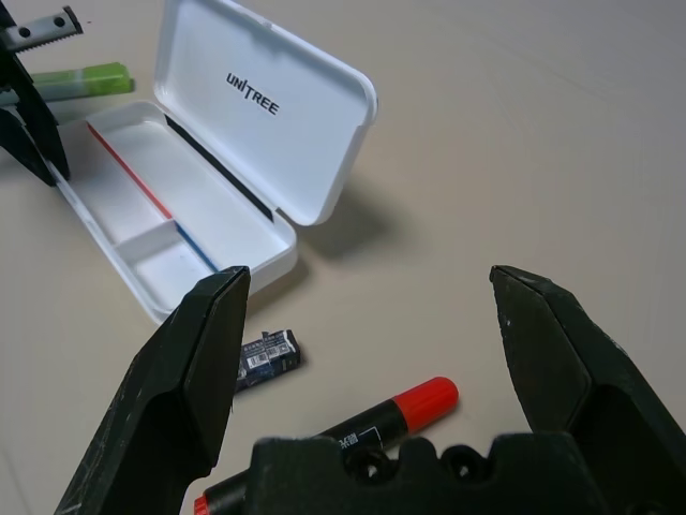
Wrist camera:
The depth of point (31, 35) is 25.4 cm.
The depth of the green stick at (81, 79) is 36.1 cm.
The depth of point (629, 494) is 7.0 cm.
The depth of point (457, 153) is 33.5 cm.
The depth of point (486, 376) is 21.6 cm.
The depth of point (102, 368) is 20.9 cm.
